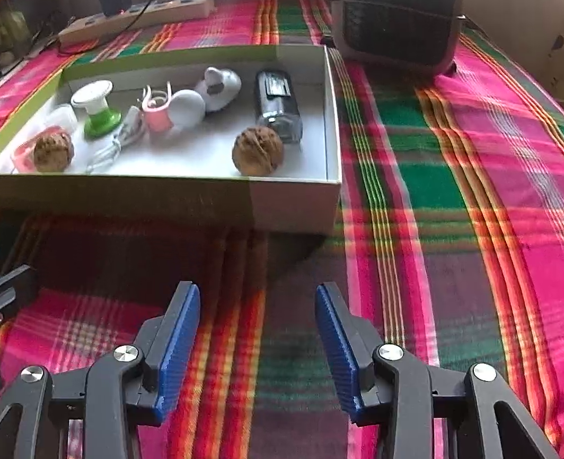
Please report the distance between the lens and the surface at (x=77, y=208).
0.152 metres
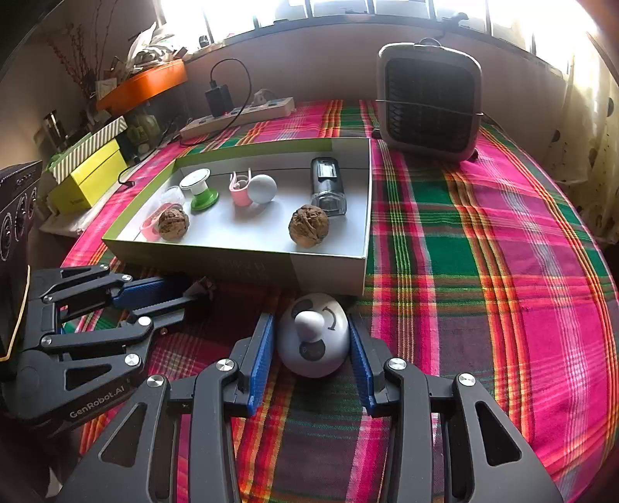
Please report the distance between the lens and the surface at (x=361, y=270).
0.115 metres
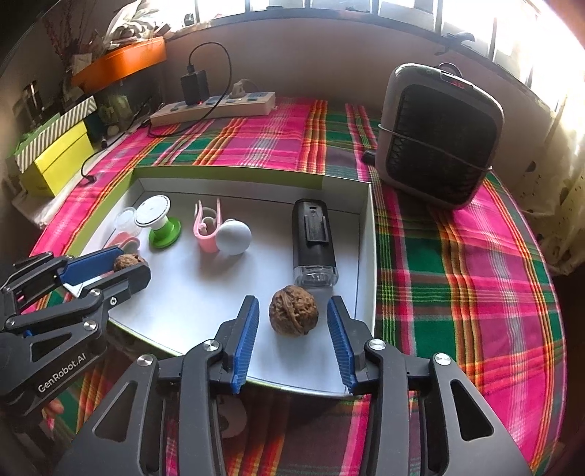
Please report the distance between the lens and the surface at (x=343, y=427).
0.095 metres
